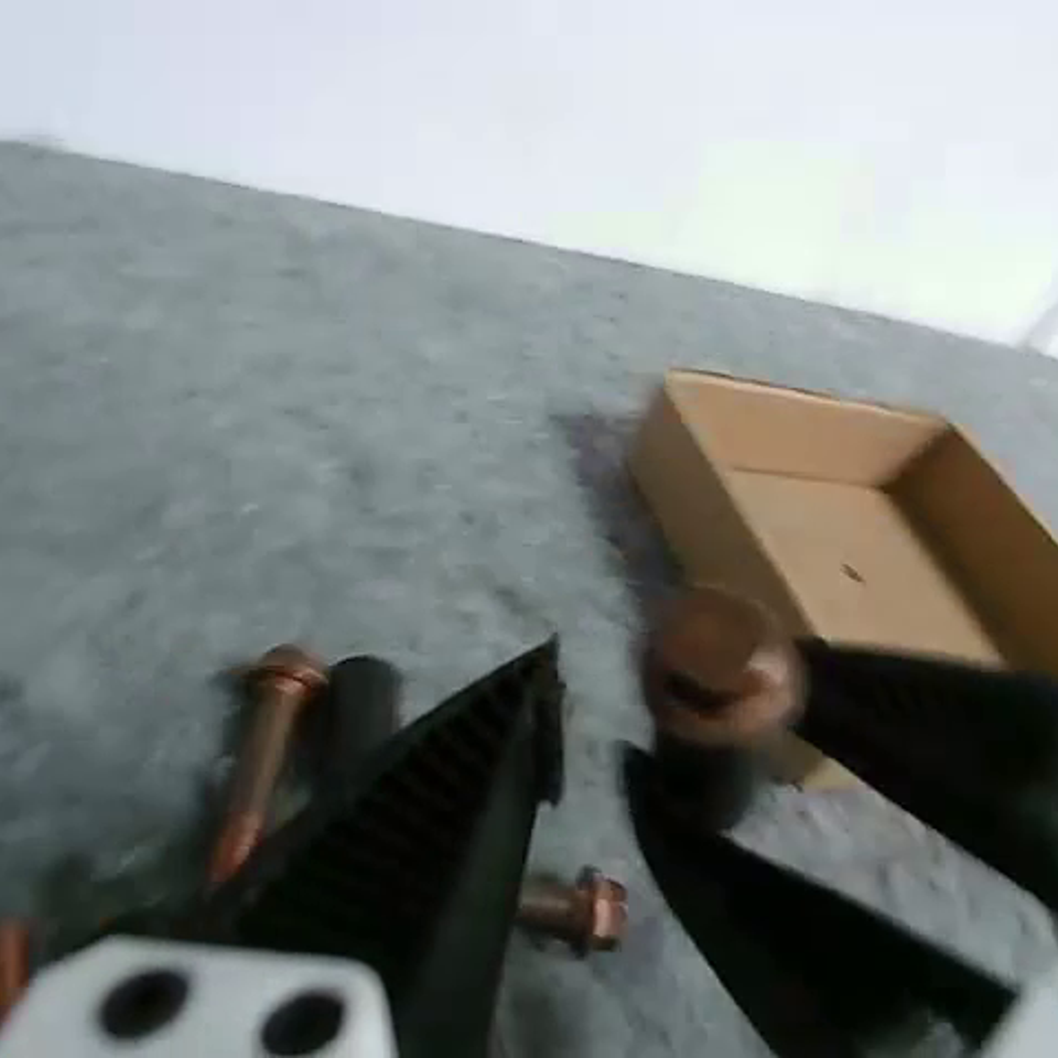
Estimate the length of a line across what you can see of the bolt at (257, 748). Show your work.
Actual span ≈ 5.3 cm
Edges: (209, 865), (299, 649)
Span in the image = √((299 − 209)² + (865 − 649)²) = 234 px
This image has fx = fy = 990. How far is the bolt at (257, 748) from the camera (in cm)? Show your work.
Distance = focal length × actual span ÷ span in the image = 990 × 5.3 ÷ 234 = 22.4 cm
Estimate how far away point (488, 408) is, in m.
0.37
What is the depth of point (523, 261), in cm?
47.3
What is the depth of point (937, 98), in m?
0.52
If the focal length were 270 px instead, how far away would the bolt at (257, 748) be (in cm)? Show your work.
Distance = focal length × actual span ÷ span in the image = 270 × 5.3 ÷ 234 = 6.1 cm
